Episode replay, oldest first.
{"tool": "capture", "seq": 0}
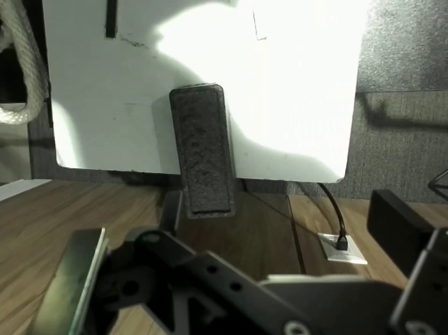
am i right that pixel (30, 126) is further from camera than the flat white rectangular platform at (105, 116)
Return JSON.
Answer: {"estimate": true}
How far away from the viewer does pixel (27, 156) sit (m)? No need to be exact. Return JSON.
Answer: {"estimate_m": 1.26}
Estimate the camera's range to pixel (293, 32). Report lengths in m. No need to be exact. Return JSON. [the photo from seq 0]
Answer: {"estimate_m": 0.31}
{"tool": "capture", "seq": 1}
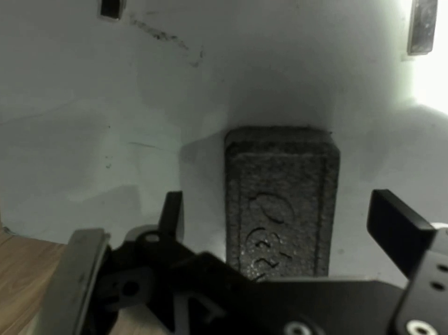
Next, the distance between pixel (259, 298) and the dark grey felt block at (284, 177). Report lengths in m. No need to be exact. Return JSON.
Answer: {"estimate_m": 0.08}
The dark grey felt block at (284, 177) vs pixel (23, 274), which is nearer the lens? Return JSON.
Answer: {"estimate": "dark grey felt block at (284, 177)"}
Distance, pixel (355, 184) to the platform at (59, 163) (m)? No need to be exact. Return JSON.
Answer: {"estimate_m": 0.16}
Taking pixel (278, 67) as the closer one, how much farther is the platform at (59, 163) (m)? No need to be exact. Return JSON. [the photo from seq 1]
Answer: {"estimate_m": 0.03}
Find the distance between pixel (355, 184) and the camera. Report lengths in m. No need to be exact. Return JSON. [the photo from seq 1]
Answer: {"estimate_m": 0.18}
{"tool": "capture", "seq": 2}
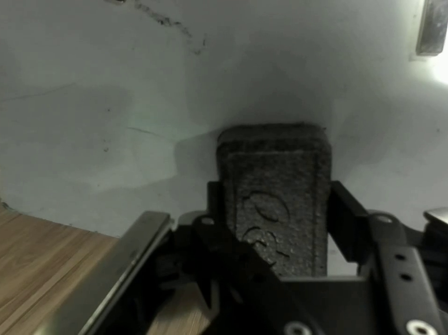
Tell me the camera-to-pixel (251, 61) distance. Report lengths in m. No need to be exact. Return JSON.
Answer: {"estimate_m": 0.16}
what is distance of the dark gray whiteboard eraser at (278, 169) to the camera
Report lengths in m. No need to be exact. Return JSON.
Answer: {"estimate_m": 0.14}
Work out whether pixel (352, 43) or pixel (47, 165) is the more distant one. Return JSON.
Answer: {"estimate": "pixel (47, 165)"}
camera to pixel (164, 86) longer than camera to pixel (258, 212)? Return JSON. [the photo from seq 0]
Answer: {"estimate": false}
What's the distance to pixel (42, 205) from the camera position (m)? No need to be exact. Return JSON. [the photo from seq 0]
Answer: {"estimate_m": 1.01}
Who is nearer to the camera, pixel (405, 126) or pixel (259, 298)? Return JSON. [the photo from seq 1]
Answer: {"estimate": "pixel (259, 298)"}
